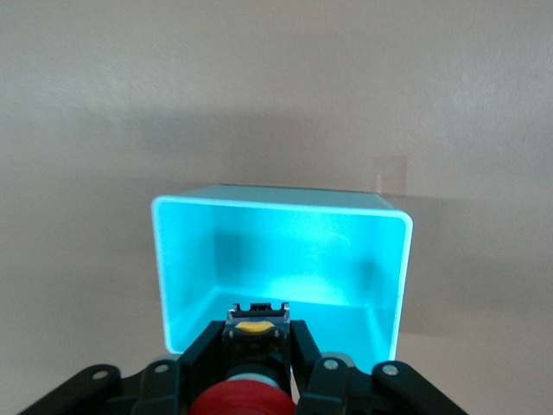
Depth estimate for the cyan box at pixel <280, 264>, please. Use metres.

0.265 m

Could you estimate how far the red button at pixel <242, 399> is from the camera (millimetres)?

104 mm

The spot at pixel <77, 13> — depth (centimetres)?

23.8 cm

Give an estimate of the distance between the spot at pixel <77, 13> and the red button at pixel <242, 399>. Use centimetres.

27.6 cm

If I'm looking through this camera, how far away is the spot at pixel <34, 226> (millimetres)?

297 mm

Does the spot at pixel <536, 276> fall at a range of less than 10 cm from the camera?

no

